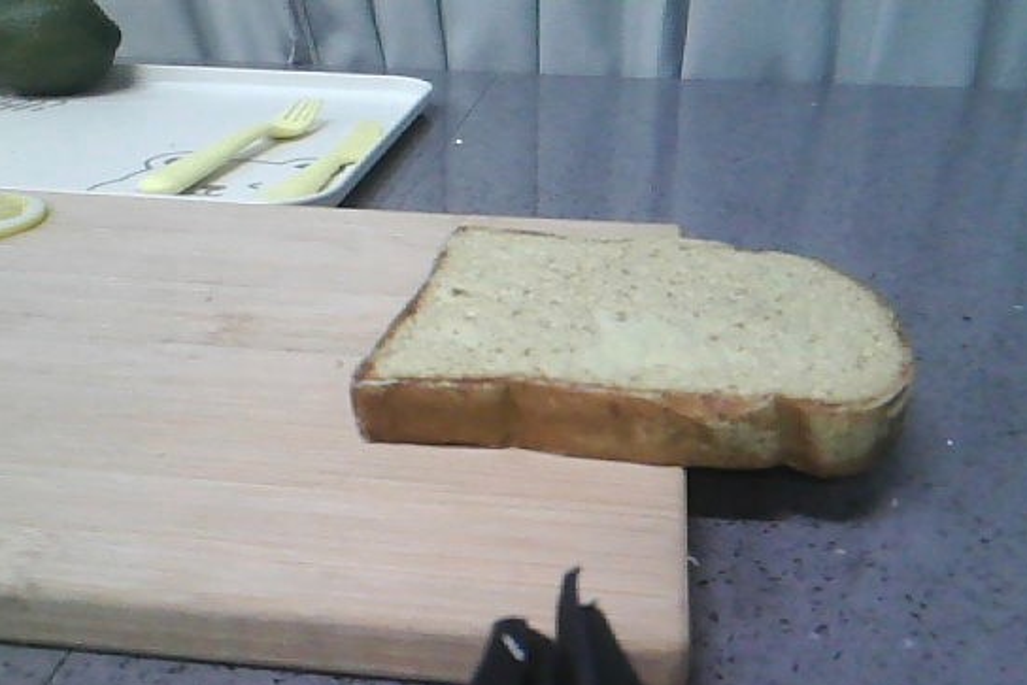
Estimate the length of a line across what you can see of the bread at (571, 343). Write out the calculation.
Real size ≈ 14.0 cm
Opposite edges: (388, 328), (912, 371)
Size in pixels = √((912 − 388)² + (371 − 328)²) = 526 px
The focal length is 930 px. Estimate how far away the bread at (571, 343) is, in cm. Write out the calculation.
Distance from the camera = focal length × real size / size in pixels = 930 × 14.0 / 526 = 24.8 cm
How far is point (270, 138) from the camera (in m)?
0.53
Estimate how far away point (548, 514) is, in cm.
21.6
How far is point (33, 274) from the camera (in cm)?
32.8
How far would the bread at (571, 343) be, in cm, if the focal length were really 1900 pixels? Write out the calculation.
Distance from the camera = focal length × real size / size in pixels = 1900 × 14.0 / 526 = 50.6 cm
